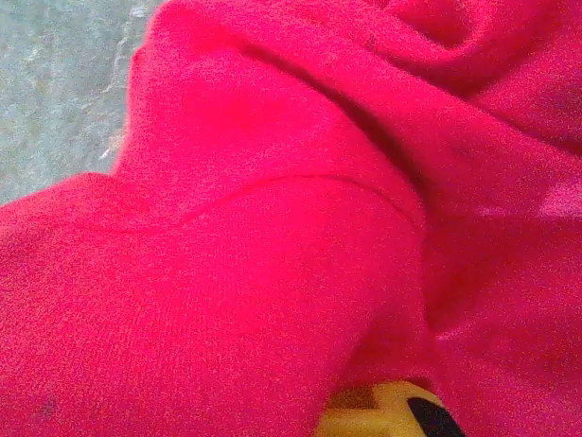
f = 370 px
What is the depth value of the spot at (261, 383) in inches?
2.2 in
What's the z-distance of the spot at (326, 34) from the camera in inches?
4.2 in
How far are the spot at (326, 34) and the spot at (332, 359) from each other in inches?
3.5 in
The spot at (261, 383) is how far from the spot at (511, 67) in inches?
4.1 in
Straight-line distance, the spot at (401, 14) to the spot at (556, 410) in inches?
4.7 in
which is nearer, the spot at (556, 410) or the spot at (332, 359)
The spot at (332, 359)
How far back from the lens is the spot at (401, 14) in inches?
4.2 in
